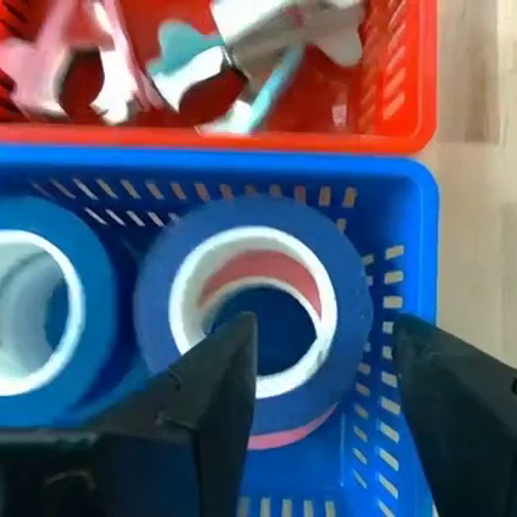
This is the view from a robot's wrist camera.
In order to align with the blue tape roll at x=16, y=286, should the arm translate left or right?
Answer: left
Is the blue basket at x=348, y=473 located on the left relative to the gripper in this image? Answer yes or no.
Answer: no
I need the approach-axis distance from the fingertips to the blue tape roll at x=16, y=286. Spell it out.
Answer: three centimetres
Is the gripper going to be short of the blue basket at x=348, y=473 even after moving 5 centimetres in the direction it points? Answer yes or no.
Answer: no
